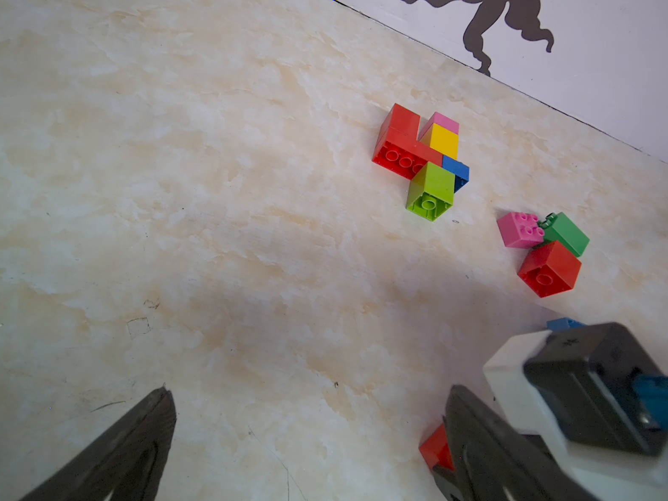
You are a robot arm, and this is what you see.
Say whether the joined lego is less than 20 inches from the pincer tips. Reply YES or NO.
YES

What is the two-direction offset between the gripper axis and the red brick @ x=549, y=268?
Move 9.4 inches to the right and 2.3 inches down.

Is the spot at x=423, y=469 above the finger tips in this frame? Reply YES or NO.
NO.

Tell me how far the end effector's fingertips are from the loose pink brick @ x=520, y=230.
12.3 inches away.

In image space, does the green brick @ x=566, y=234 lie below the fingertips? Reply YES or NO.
NO.

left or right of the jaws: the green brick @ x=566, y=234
Hmm, right.

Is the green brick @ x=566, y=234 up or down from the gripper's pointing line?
Move down.

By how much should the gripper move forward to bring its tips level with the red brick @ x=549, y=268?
Roughly 7.0 inches.

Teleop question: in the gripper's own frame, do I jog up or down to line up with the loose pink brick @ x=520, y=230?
Move down.

